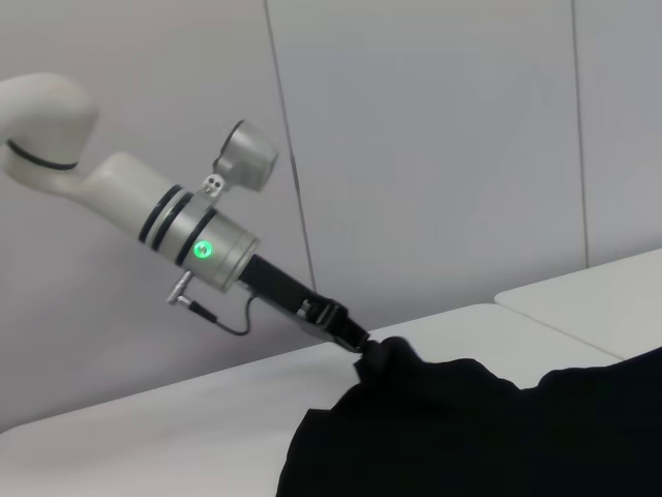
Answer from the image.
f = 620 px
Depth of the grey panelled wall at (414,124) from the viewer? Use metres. 0.765 metres
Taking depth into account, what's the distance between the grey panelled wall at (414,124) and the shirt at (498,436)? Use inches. 16.3 inches
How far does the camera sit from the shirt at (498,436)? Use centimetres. 47.1 centimetres
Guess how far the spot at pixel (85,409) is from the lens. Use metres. 0.658 metres
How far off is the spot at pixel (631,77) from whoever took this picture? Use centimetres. 83.1 centimetres
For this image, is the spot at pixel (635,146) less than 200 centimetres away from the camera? Yes
